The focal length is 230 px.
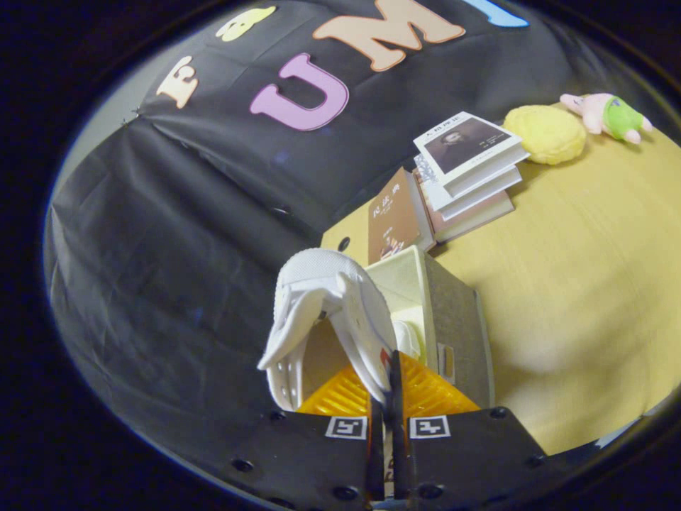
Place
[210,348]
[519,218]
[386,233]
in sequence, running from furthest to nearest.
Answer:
[210,348]
[386,233]
[519,218]

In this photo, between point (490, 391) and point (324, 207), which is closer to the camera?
point (490, 391)

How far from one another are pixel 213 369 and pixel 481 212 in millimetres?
865

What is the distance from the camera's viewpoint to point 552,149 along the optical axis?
23.4 centimetres

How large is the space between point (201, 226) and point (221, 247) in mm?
141

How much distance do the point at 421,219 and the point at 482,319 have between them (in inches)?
9.24

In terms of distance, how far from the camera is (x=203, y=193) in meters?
0.870

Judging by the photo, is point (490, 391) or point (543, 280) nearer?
point (490, 391)

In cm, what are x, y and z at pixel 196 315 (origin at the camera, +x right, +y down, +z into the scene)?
(-50.4, 21.7, 65.8)

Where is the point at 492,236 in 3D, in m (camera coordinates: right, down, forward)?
(0.259, -0.041, 0.338)

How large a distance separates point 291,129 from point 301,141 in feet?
0.249

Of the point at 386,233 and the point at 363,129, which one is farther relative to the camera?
the point at 363,129

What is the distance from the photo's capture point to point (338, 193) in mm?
999

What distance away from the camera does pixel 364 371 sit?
101 millimetres

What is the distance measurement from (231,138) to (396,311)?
1.044 meters

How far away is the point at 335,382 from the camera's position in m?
0.106

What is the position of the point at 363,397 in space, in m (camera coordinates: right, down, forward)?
(0.007, 0.077, 0.091)

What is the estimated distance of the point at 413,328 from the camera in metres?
0.335

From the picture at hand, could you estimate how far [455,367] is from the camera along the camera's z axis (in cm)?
16.4

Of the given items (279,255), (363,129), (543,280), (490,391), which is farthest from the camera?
(279,255)

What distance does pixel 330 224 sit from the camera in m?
1.131

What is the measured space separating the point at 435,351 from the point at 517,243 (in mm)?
274

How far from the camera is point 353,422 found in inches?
2.58
